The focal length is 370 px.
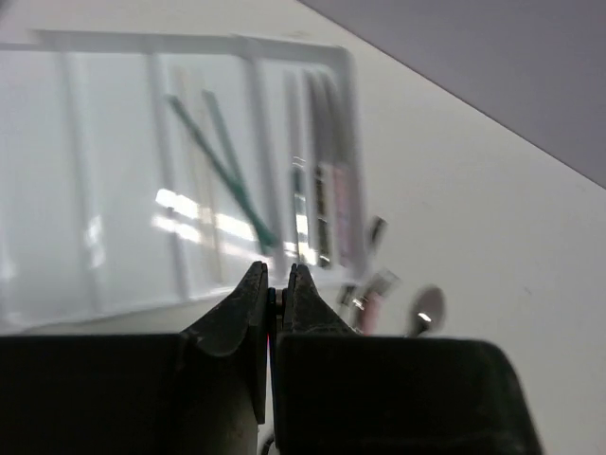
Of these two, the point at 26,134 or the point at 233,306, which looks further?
the point at 26,134

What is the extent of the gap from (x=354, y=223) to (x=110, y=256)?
0.258 metres

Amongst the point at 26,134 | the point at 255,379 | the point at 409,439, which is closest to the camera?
the point at 409,439

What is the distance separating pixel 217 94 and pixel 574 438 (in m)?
0.674

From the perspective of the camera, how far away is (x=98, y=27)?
37.6cm

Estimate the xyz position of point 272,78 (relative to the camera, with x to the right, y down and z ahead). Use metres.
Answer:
(-0.027, -0.177, 0.429)

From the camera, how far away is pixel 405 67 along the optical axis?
499 mm

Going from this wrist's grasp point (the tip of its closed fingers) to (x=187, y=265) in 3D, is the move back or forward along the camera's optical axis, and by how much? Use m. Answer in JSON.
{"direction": "forward", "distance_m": 0.229}

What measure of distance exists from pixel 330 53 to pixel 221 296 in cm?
30.1

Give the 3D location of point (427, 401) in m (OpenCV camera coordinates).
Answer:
(0.011, 0.014, 0.030)

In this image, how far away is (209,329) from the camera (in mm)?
82

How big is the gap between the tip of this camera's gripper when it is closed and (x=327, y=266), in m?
0.281

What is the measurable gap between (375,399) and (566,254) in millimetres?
671

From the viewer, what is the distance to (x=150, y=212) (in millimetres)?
374

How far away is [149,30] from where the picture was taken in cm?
39.2

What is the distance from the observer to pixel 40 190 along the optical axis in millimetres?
345

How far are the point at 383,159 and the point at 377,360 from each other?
0.463 meters

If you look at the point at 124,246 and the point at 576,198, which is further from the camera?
the point at 576,198

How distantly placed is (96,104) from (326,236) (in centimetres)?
27.6

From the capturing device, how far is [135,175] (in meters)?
0.373

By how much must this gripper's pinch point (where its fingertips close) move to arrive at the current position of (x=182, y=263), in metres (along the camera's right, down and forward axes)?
(-0.110, 0.017, 0.229)

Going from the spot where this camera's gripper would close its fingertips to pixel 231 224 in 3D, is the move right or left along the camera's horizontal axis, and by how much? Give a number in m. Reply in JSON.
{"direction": "left", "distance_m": 0.064}

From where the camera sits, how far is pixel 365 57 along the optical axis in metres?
0.480

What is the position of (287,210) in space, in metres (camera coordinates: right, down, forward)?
(-0.010, -0.023, 0.417)

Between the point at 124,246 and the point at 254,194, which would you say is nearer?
the point at 124,246

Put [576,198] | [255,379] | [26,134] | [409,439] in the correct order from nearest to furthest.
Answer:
[409,439] → [255,379] → [26,134] → [576,198]

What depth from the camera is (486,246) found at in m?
0.514
